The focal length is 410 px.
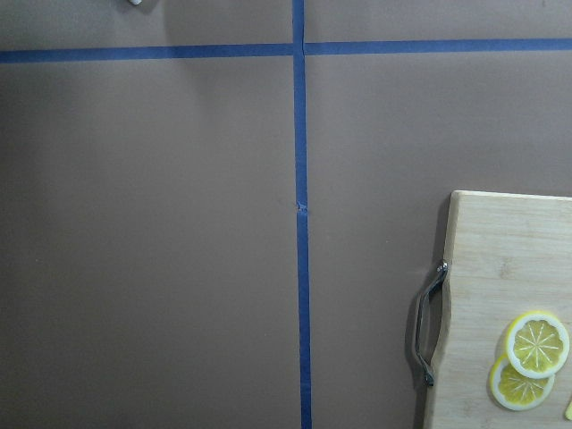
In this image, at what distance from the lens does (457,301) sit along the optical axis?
14.24 inches

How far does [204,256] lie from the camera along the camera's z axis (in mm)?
370

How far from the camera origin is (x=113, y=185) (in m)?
0.360

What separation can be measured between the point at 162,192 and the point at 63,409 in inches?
8.97

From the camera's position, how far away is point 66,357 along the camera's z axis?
0.381 metres

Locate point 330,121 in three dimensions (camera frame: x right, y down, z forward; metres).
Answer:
(0.038, -0.081, 0.356)

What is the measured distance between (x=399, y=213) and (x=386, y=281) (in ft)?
0.208

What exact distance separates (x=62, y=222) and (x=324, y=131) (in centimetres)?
24.3

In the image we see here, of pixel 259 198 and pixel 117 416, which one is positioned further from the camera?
pixel 117 416

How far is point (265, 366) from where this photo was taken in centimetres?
38.5

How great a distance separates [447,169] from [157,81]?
10.21 inches

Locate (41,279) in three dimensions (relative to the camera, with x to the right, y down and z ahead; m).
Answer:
(-0.219, 0.057, 0.371)

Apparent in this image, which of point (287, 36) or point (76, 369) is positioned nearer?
point (287, 36)

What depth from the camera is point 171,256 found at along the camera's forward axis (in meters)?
0.370

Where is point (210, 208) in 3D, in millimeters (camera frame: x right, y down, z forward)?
(-66, -7, 364)

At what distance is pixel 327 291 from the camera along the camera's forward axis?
37.6cm

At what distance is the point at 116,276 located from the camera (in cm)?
37.1

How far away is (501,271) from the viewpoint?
0.358 metres

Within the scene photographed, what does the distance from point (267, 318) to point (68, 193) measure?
0.207 m

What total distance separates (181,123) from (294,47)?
0.375 feet

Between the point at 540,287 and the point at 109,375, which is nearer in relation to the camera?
the point at 540,287
